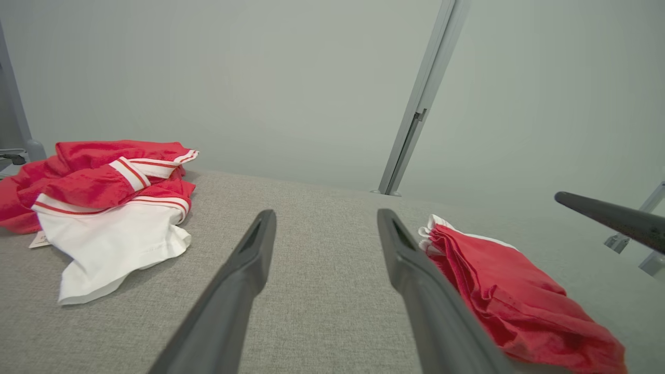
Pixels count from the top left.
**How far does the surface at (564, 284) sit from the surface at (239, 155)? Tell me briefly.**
Looks like 72.4 cm.

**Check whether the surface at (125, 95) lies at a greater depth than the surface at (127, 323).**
Yes.

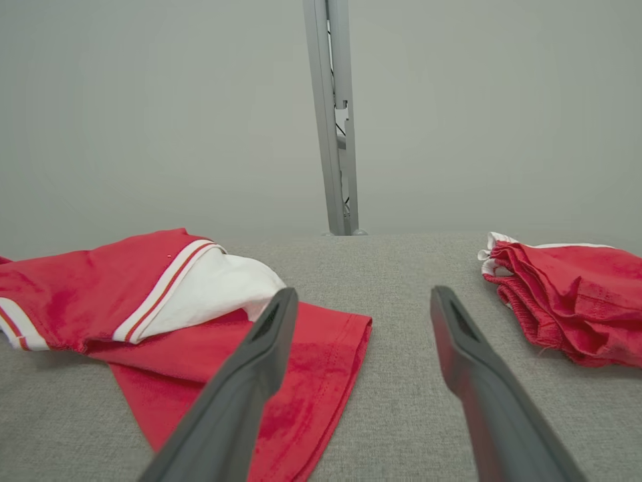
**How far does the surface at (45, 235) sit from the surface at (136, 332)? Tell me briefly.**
Looks like 82.8 cm.

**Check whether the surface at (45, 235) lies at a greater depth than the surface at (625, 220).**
Yes.

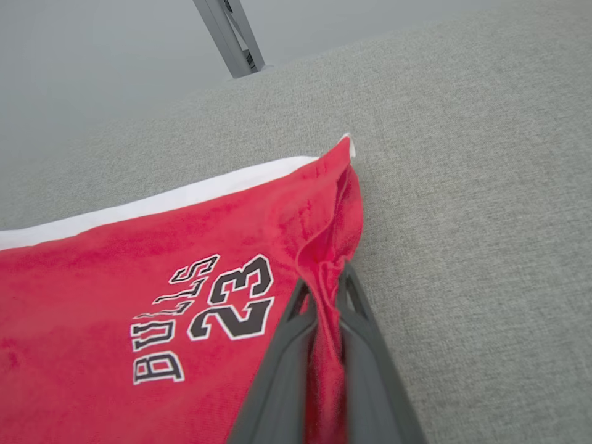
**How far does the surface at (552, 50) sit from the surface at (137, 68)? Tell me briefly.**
Looks like 62.7 cm.

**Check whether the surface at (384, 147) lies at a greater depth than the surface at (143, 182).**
No.

